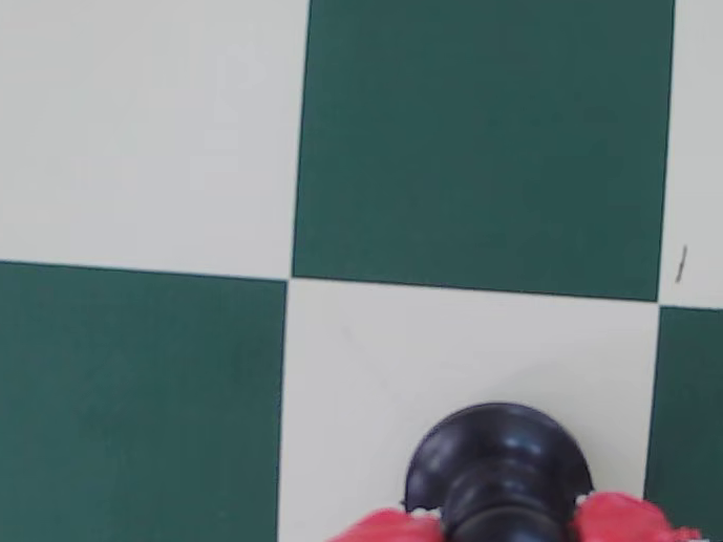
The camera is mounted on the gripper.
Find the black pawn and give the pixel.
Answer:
column 500, row 526
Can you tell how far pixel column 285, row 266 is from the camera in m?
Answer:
It's 0.131 metres away.
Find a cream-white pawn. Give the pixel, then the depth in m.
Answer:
I'd need a view that shows the cream-white pawn, and this one doesn't.
